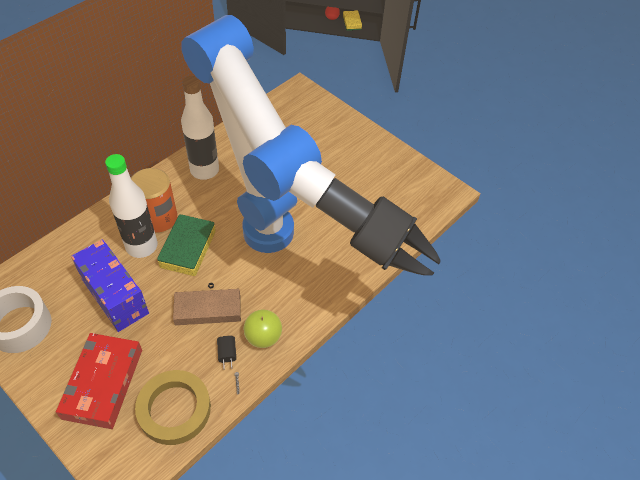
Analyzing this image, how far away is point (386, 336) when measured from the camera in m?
2.069

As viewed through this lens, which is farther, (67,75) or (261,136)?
(67,75)

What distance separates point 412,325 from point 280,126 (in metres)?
1.318

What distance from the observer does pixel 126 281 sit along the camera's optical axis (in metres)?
1.093

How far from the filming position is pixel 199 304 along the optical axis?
1134 mm

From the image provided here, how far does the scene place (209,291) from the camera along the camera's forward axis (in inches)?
45.30

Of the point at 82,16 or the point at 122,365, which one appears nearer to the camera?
the point at 122,365

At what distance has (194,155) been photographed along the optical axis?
1.279m

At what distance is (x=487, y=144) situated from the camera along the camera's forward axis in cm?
259.3

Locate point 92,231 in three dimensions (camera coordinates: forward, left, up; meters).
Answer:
(1.247, 0.436, 0.016)

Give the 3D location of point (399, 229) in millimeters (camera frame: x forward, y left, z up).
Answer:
(894, -109, 14)

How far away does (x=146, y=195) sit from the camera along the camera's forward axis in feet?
3.813

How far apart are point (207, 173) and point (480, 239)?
1.279m

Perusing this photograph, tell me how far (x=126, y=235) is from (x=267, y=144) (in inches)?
16.29

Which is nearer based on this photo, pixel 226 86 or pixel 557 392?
pixel 226 86

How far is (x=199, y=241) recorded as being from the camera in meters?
1.206

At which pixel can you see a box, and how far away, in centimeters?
(100,381), 103.2 centimeters

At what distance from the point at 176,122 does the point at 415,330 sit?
0.977 m
